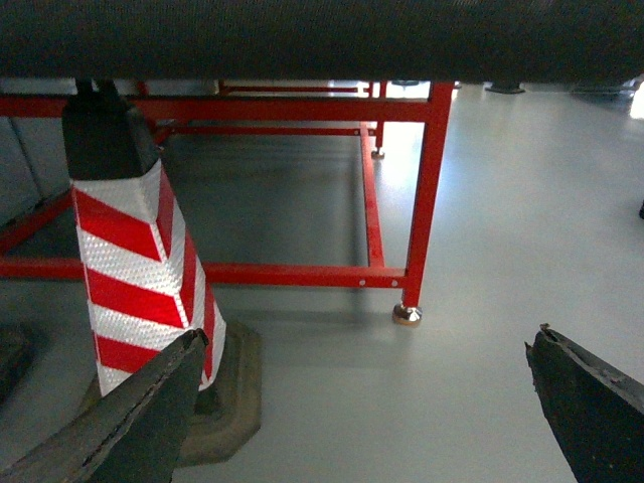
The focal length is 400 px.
For the log: distance between pixel x=410, y=355 and pixel x=33, y=380, in centimeters?
=> Roughly 87.6 centimetres
Checking: how far is pixel x=283, y=36 from my camera right now, in centimeters?
=> Roughly 21.4 centimetres
Between pixel x=141, y=388 and pixel x=33, y=360, which is nearer the lens?
=> Pixel x=141, y=388
What depth does the camera see pixel x=85, y=96 at, in centimeters?
=> Roughly 57.3 centimetres
For the log: distance between pixel x=283, y=36 and pixel x=85, y=96, in centimeters?
=> Roughly 49.6 centimetres
What's farther from the viewpoint: pixel x=410, y=355 or pixel x=171, y=332?
=> Pixel x=410, y=355
